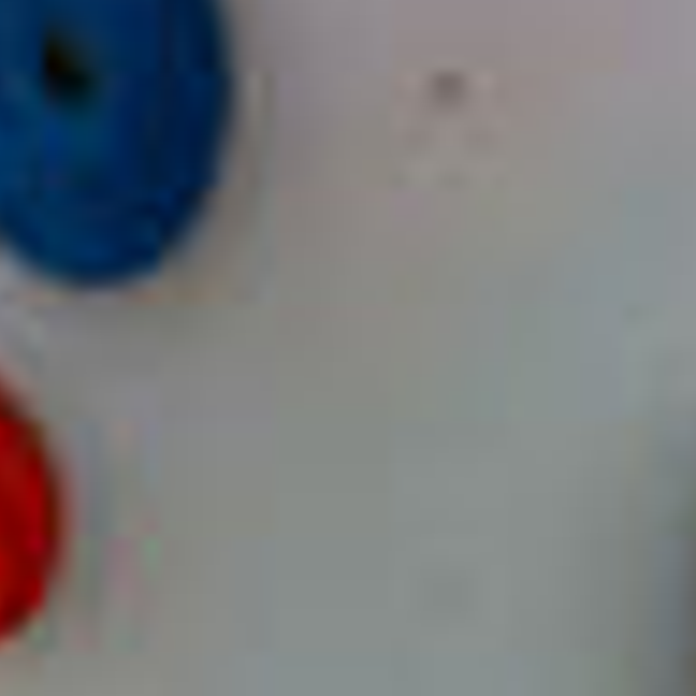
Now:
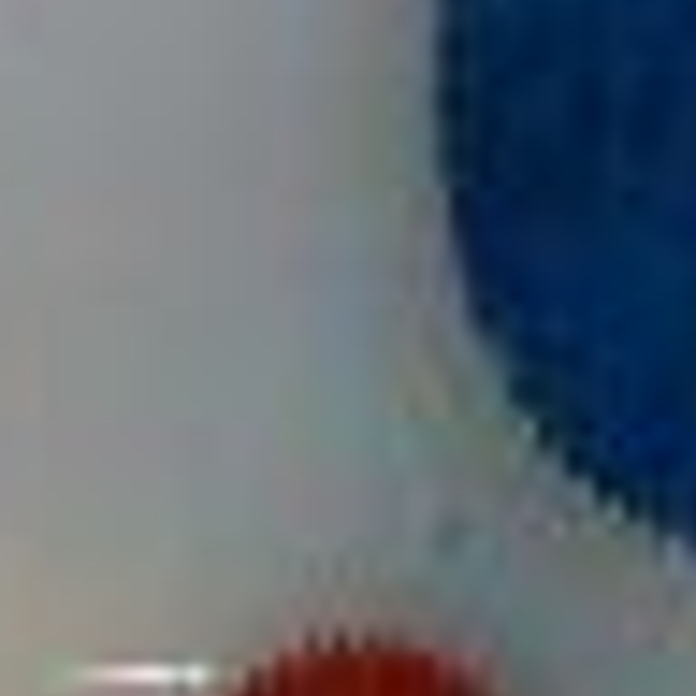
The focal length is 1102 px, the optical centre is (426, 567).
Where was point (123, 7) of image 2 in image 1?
out of view
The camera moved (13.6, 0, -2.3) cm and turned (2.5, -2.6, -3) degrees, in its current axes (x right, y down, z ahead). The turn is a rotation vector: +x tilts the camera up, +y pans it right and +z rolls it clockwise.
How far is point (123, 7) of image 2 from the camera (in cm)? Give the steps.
Match in image 1: out of view, so can't triangulate
Depth by eye ≈ 23.8 cm
